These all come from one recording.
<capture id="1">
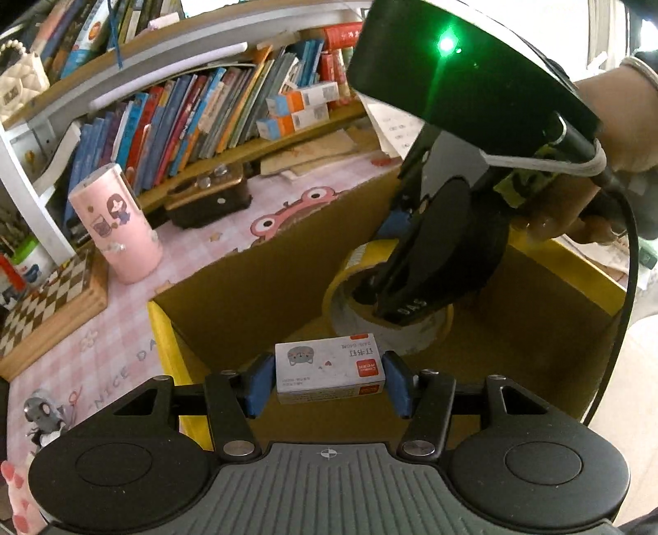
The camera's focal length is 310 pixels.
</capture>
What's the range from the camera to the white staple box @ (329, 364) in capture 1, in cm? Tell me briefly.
It's about 14.3 cm away.
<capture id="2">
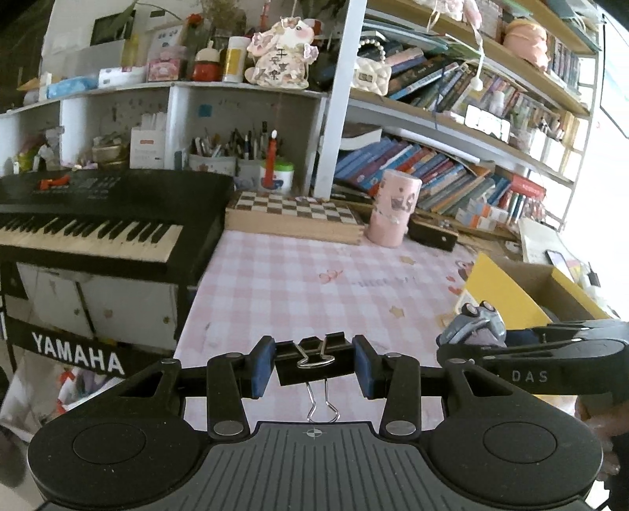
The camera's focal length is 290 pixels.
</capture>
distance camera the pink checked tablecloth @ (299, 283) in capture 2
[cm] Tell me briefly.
I'd say 45.5 cm.
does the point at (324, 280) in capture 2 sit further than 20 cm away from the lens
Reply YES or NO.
YES
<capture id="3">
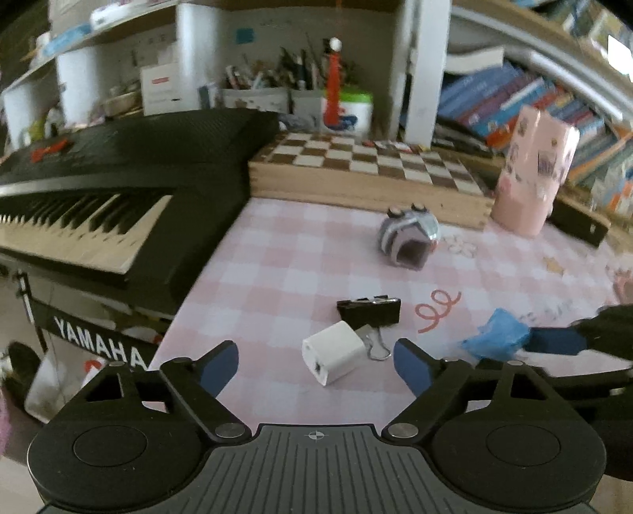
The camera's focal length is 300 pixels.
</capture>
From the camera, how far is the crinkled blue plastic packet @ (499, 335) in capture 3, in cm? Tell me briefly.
It's 16.3 cm away.
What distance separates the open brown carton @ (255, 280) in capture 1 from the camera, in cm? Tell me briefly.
About 22.5 cm from the camera.
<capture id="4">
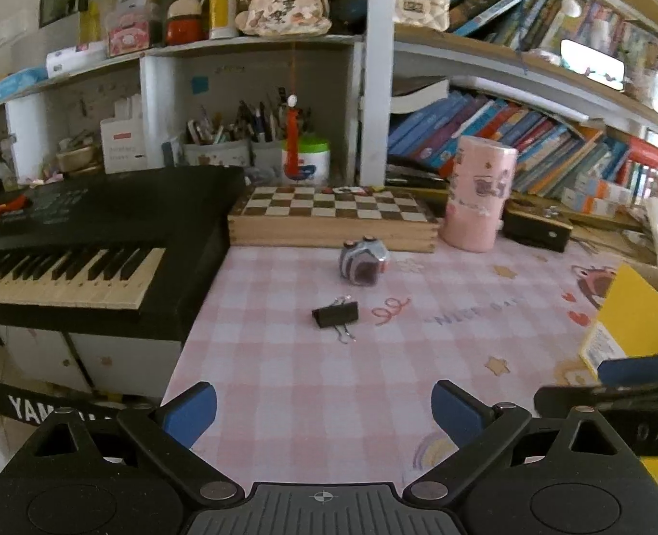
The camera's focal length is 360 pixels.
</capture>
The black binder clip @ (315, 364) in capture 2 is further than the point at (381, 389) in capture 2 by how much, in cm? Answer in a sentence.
The black binder clip @ (315, 364) in capture 2 sits 3.1 cm further back.
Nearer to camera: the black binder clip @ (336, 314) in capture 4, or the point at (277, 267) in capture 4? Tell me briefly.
The black binder clip @ (336, 314) in capture 4, I think.
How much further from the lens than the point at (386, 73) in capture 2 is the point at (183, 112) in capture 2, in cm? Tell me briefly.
Something like 12.1 cm.
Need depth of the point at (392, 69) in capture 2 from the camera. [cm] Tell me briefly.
Depth: 61.2 cm.
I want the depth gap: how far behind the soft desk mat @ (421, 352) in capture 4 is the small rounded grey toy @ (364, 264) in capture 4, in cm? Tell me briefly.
7.7 cm more distance.
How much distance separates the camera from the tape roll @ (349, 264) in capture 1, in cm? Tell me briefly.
20.4 cm.
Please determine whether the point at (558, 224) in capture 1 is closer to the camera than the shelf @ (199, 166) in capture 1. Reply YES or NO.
YES
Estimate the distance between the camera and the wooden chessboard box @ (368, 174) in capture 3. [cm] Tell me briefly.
Approximately 29.9 cm.
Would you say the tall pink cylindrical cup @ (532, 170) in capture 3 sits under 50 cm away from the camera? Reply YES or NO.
YES
